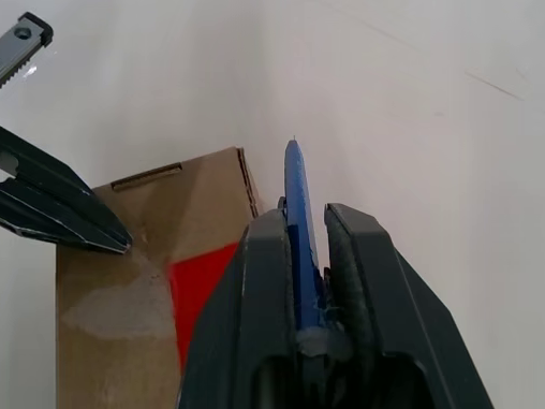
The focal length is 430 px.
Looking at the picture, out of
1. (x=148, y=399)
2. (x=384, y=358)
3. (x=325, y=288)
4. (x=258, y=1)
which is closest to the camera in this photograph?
(x=384, y=358)

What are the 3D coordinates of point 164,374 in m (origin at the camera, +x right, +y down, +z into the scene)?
(-0.036, 0.057, 0.146)

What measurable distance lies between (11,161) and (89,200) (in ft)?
0.103

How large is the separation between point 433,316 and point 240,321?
29 millimetres

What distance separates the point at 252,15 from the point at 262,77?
63mm

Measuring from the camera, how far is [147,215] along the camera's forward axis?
0.570 feet

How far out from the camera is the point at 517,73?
10.15 inches

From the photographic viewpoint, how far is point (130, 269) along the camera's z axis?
0.166 metres

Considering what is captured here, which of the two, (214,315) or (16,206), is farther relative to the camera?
(16,206)

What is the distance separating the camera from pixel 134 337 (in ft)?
0.505

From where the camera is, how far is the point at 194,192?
0.174 metres

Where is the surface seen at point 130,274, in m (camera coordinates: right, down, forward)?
(-0.054, 0.027, 0.165)

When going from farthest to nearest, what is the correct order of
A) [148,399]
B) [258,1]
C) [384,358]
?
1. [258,1]
2. [148,399]
3. [384,358]

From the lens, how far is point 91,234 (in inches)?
6.26

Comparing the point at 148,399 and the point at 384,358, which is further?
the point at 148,399

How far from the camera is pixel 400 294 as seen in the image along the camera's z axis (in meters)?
0.064

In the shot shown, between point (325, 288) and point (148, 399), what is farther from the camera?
point (148, 399)

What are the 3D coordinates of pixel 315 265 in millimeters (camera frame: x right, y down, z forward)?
(9, 12, 84)

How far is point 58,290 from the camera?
0.168m

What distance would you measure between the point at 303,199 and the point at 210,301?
0.041m

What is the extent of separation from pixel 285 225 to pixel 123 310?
10.1 cm

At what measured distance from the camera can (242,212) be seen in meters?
0.167

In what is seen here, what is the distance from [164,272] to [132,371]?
0.036 meters
